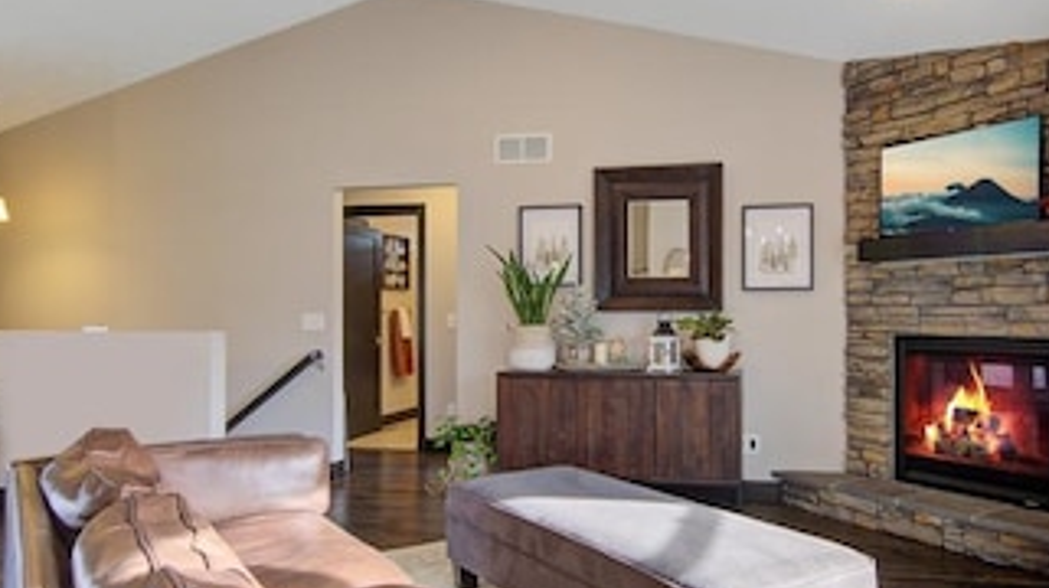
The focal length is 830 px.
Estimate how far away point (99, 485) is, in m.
1.939
